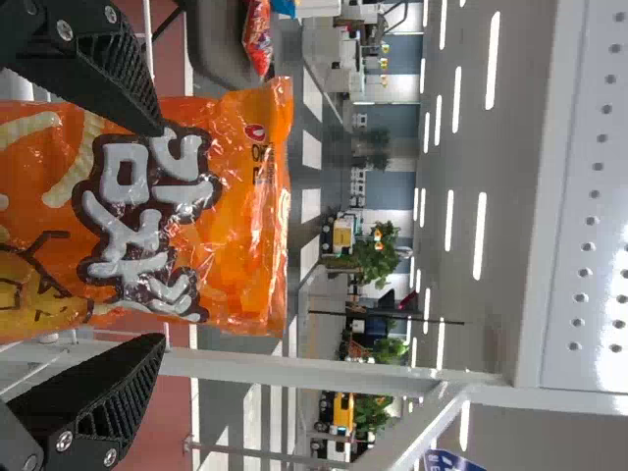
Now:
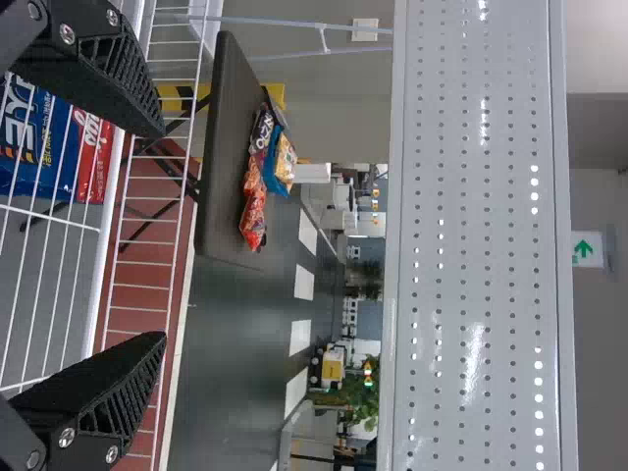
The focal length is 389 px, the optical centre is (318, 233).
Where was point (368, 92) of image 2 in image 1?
out of view
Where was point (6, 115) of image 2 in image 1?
out of view
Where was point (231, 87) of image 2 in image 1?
out of view
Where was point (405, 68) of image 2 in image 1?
out of view
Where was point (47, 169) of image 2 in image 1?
out of view
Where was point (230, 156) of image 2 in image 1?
out of view
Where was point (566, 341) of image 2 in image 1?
out of view
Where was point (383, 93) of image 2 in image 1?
out of view
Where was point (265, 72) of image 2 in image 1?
out of view
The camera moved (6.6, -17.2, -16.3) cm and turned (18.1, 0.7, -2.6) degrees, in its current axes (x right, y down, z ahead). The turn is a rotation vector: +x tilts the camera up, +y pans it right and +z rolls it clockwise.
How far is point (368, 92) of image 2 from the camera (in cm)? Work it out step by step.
Match in image 1: out of view, so can't triangulate
Estimated depth ~ 175.4 cm
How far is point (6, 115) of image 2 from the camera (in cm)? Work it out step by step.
Match in image 1: out of view, so can't triangulate
Estimated depth ~ 39.8 cm
